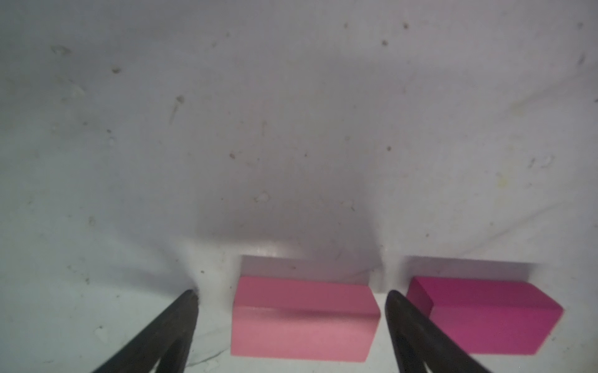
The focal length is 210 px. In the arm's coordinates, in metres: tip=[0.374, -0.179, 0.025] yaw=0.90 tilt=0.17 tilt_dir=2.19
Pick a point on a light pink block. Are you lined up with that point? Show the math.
Light pink block: pixel (304, 317)
Spot straight below the gripper: (293, 302)
Offset right in the image ≈ 0.003 m
Offset up in the image ≈ 0.004 m
Image right, in the arm's axes = (cos(yaw), sin(yaw)) = (cos(0.90), sin(0.90)) = (0.622, 0.783)
Image up, in the arm's axes = (-sin(yaw), cos(yaw)) = (-0.783, 0.622)
Move = offset right × image right + offset up × image up = 0.003 × (0.622, 0.783) + 0.004 × (-0.783, 0.622) = (-0.001, 0.005) m
New position = tip + move = (0.374, -0.179) + (-0.001, 0.005) = (0.373, -0.174) m
Distance to move = √((-0.001)² + 0.005²) = 0.005 m
Lined up (within 0.02 m)? 0.005 < 0.02, so yes
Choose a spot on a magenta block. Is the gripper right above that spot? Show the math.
Magenta block: pixel (482, 315)
Spot straight below the gripper: (293, 302)
Offset right in the image ≈ 0.078 m
Offset up in the image ≈ 0.000 m
Image right, in the arm's axes = (cos(yaw), sin(yaw)) = (cos(0.90), sin(0.90)) = (0.622, 0.783)
Image up, in the arm's axes = (-sin(yaw), cos(yaw)) = (-0.783, 0.622)
Move = offset right × image right + offset up × image up = 0.078 × (0.622, 0.783) + 0.000 × (-0.783, 0.622) = (0.049, 0.061) m
New position = tip + move = (0.374, -0.179) + (0.049, 0.061) = (0.423, -0.118) m
Distance to move = √(0.049² + 0.061²) = 0.078 m
Lined up (within 0.02 m)? 0.078 ≥ 0.02, so no
